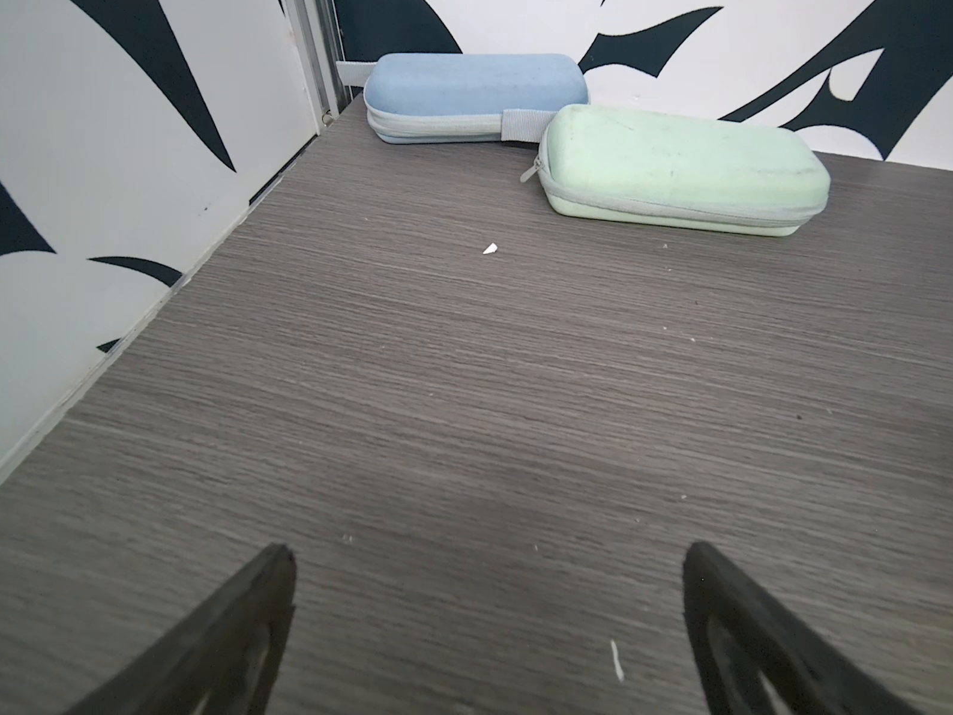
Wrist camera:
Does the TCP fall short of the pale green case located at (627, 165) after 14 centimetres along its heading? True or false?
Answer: true
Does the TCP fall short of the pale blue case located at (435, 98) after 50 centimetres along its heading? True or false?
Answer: false
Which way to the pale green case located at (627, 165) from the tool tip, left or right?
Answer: right
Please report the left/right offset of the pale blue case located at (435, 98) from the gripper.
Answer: 2.7 centimetres left
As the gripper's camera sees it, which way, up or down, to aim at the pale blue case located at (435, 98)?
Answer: up
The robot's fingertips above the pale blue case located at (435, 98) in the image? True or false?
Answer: false
